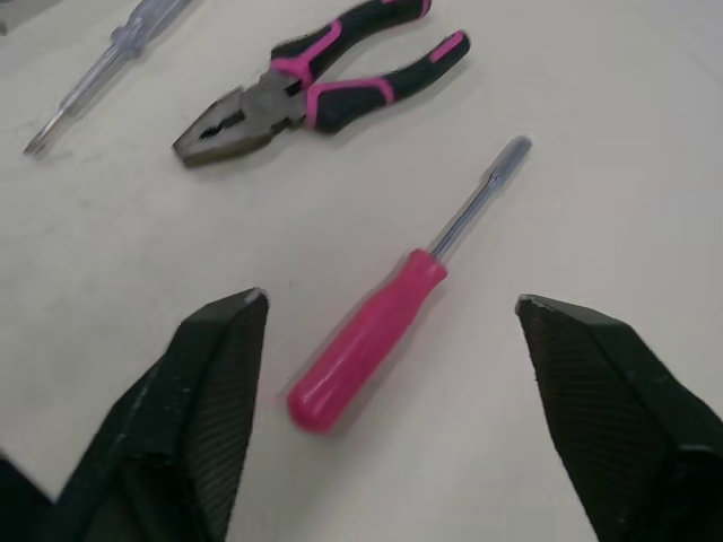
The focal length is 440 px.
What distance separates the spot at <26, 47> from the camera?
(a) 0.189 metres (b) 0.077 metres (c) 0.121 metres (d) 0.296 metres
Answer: (a)
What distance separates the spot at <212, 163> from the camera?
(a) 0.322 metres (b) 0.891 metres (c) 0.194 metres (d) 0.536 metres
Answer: (c)
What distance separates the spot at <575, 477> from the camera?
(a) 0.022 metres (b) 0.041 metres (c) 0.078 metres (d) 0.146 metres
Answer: (c)
